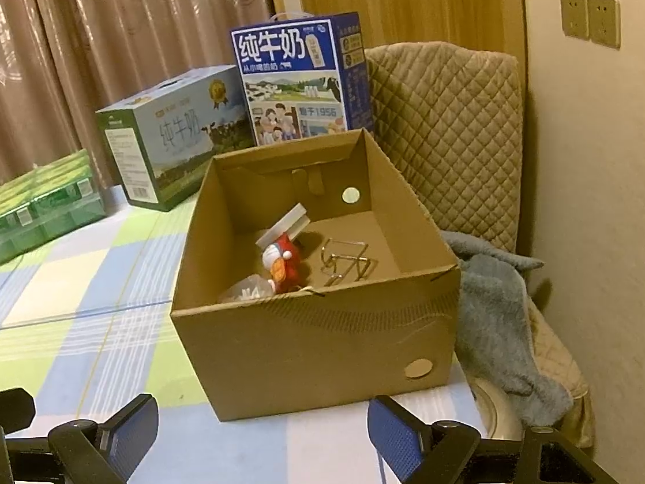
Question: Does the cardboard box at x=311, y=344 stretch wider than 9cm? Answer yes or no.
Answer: yes

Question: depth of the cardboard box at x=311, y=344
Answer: 12.7in

